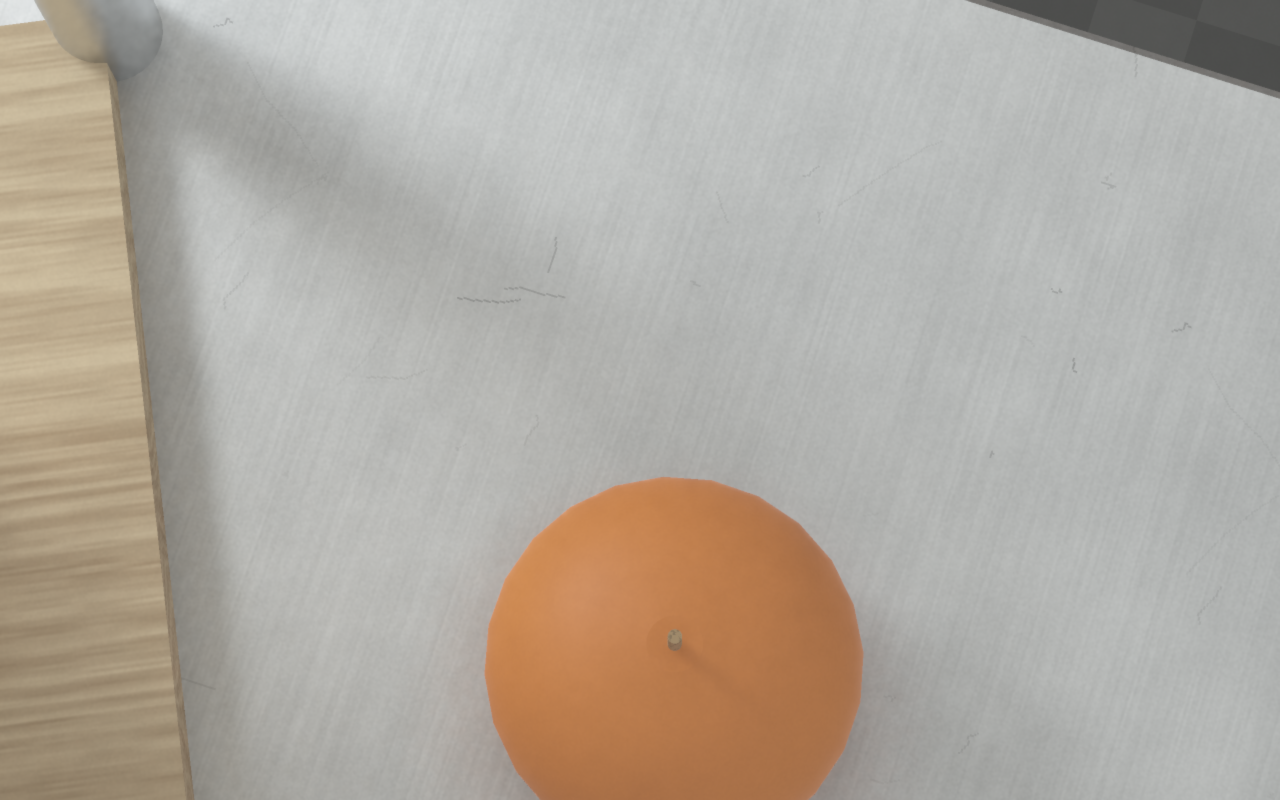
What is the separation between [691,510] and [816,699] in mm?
41

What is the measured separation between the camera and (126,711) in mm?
666

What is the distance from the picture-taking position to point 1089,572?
2.242 feet

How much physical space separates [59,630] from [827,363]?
0.158 m

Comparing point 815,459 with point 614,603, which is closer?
point 614,603

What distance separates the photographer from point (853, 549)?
2.246 ft

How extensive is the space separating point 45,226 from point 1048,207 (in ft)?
0.649

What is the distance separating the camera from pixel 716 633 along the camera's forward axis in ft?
2.025

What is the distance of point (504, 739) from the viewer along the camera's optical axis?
639 millimetres

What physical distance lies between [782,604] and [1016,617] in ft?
0.250

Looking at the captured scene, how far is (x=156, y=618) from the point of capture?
670mm

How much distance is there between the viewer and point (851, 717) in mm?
639

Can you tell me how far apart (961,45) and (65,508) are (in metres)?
0.200

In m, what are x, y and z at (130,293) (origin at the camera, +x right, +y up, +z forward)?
(-0.099, 0.021, 0.682)

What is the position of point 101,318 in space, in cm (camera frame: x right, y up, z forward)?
(-10.5, 1.6, 68.1)

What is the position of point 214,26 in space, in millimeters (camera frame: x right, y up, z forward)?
(-86, 75, 706)

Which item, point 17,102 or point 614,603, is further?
point 17,102

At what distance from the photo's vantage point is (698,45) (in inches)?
27.75

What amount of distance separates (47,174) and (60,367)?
39 mm

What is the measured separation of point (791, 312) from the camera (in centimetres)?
69.4
